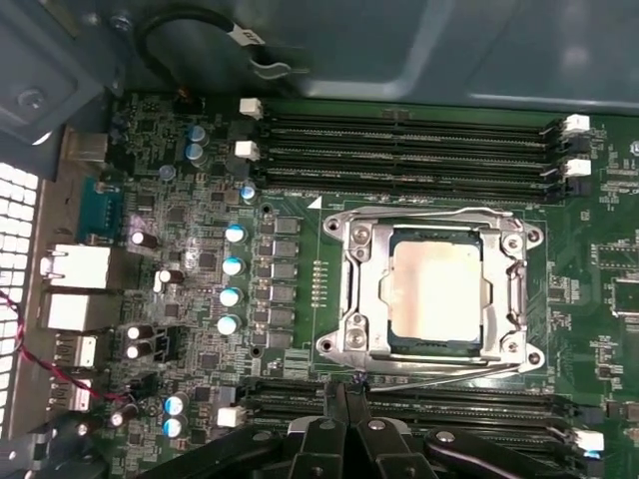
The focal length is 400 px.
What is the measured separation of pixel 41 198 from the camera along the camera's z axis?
6.13 inches

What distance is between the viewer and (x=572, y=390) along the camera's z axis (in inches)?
7.02

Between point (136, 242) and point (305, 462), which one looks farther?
point (136, 242)

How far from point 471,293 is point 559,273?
0.047m

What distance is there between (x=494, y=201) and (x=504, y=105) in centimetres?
4.8

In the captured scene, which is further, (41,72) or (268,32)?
(268,32)

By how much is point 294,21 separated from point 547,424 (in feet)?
0.652

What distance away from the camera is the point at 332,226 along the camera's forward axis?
0.190m

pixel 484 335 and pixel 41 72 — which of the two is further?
pixel 484 335

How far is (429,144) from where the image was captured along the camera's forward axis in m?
0.191

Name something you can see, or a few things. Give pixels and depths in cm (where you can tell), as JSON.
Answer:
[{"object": "black cable", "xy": [190, 14]}, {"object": "silver metal bracket", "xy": [349, 289], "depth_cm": 18.1}, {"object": "green motherboard", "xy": [201, 330], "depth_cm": 18.4}, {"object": "cpu", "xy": [436, 287], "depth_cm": 17.7}]

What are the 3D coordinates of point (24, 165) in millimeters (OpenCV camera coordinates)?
(-110, -30, 147)

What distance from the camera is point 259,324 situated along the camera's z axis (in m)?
0.183

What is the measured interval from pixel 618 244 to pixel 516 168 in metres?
0.061

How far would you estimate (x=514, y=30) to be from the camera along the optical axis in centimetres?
14.2

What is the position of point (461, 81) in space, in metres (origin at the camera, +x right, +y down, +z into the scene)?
(0.065, -0.074, 0.177)

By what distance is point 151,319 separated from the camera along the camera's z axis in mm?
185

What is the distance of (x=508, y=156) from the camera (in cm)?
18.8
